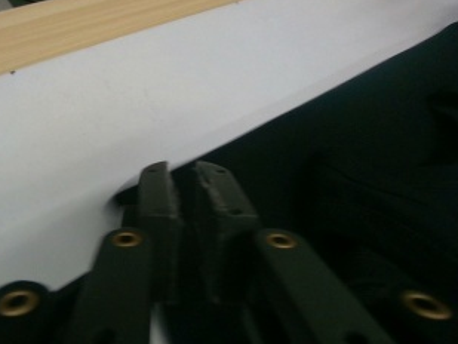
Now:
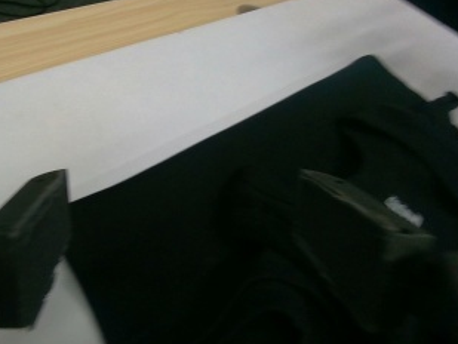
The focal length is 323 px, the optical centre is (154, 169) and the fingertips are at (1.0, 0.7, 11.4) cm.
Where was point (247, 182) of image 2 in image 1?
[327, 167]
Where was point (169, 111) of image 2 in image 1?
[230, 88]
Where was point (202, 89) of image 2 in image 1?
[266, 64]
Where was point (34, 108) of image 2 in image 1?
[84, 86]
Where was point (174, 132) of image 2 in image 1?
[236, 111]
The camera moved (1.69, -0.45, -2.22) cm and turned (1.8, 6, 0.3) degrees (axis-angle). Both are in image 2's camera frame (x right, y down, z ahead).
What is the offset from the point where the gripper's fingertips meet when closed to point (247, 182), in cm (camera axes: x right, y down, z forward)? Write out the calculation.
Match in image 1: (327, 167)
Lens distortion: small
Corrected for the turn = (327, 167) rotated by (-1.8, -6, -0.3) degrees = (286, 176)
Shift in x = 286 − 247 = 39 px
Pixels from centre = 286 − 154 = 132 px
Depth = (focal length × move right − pixels from centre × move ahead) / shift = (323 × 1.69 − 132 × (-2.22)) / 39 = (545.87 − (-293.04)) / 39 = 838.91 / 39 = 21.5 cm
Right of the camera = (x − centre x) × depth / focal length = (247 − 154) × 21.5 / 323 = 6.2 cm
Down from the camera = (y − centre y) × depth / focal length = (182 − 169) × 21.5 / 323 = 0.9 cm
From the fingertips = (right, down, depth) − fingertips = (6.2, 0.9, 21.5) − (1.0, 0.7, 11.4) = (5.2, 0.2, 10.1) cm
If I closed now, would that point be between the fingertips? no
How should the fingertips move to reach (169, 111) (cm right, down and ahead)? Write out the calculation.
Match in image 1: (230, 88)
Lens distortion: small
Corrected for the turn = (230, 88) rotated by (-1.8, -6, -0.3) degrees = (194, 100)
Shift in x = 194 − 169 = 25 px
Pixels from centre = 194 − 154 = 40 px
Depth = (focal length × move right − pixels from centre × move ahead) / shift = (323 × 1.69 − 40 × (-2.22)) / 25 = (545.87 − (-88.8)) / 25 = 634.67 / 25 = 25.4 cm
Right of the camera = (x − centre x) × depth / focal length = (169 − 154) × 25.4 / 323 = 1.2 cm
Down from the camera = (y − centre y) × depth / focal length = (111 − 169) × 25.4 / 323 = -4.6 cm
From the fingertips = (right, down, depth) − fingertips = (1.2, -4.6, 25.4) − (1.0, 0.7, 11.4) = (0.2, -5.3, 14.0) cm
If I closed now, would that point be between the fingertips? no
